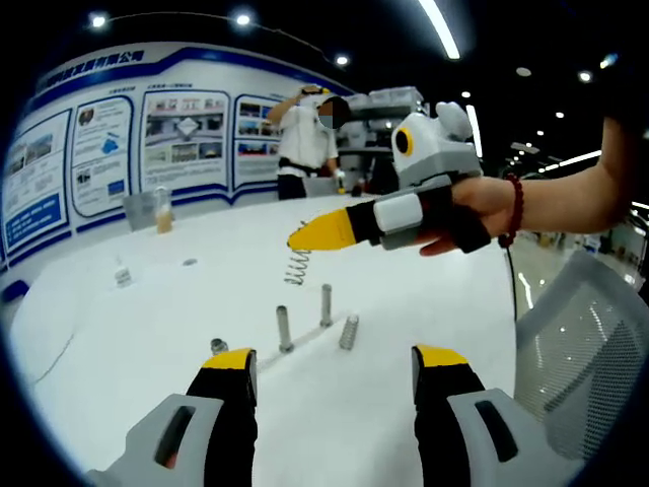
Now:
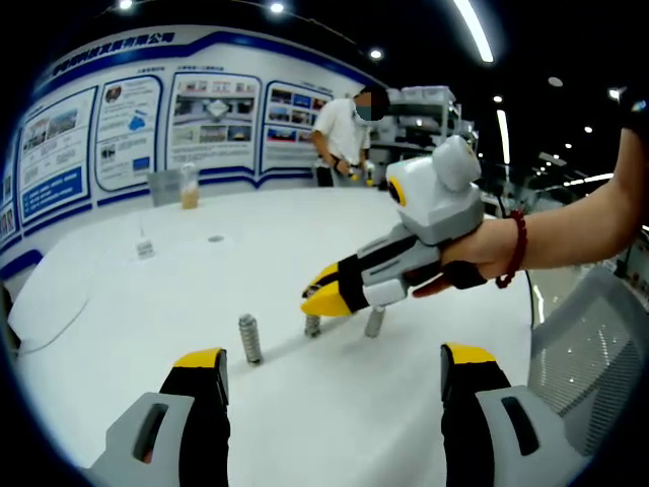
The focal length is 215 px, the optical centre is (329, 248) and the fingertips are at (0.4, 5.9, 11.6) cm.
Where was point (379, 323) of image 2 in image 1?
[353, 334]
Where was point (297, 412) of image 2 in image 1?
[278, 426]
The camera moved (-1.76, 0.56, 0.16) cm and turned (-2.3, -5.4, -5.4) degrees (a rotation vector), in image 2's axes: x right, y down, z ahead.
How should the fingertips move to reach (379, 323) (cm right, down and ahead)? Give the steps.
Same point in image 1: (353, 334)
Lens distortion: too large to triangulate
Estimated depth ~ 23.7 cm
Right of the camera ~ 5.8 cm
Down from the camera ~ 8.8 cm
Offset = (right, down, depth) - fingertips = (5.8, 8.8, 23.7) - (0.4, 5.9, 11.6) = (5.4, 2.9, 12.1) cm
Would the fingertips close on that exact spot? no
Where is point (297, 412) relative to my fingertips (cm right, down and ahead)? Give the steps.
Same point in image 1: (278, 426)
Lens distortion: too large to triangulate
Estimated depth ~ 13.6 cm
Right of the camera ~ -2.6 cm
Down from the camera ~ 13.3 cm
Offset = (right, down, depth) - fingertips = (-2.6, 13.3, 13.6) - (0.4, 5.9, 11.6) = (-3.0, 7.4, 2.0) cm
Would the fingertips close on that exact spot? no
